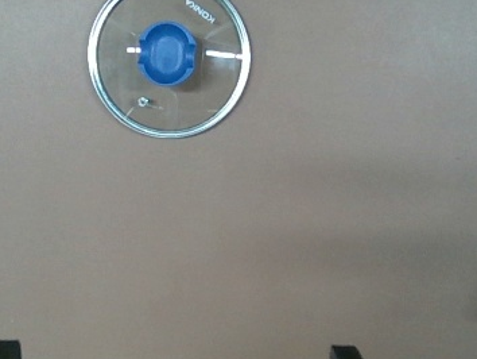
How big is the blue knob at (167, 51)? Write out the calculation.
Physical size ≈ 6.0 cm
Edges: (167, 22), (167, 85)
Apparent size = 85 - 22 = 63 px
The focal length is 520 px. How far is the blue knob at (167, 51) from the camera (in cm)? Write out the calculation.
Depth = focal length * physical size / apparent size = 520 * 6.0 / 63 = 49.5 cm
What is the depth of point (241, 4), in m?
0.554
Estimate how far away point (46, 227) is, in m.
0.591
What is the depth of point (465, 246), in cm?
59.9
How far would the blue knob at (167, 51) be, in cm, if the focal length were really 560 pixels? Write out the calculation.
Depth = focal length * physical size / apparent size = 560 * 6.0 / 63 = 53.3 cm
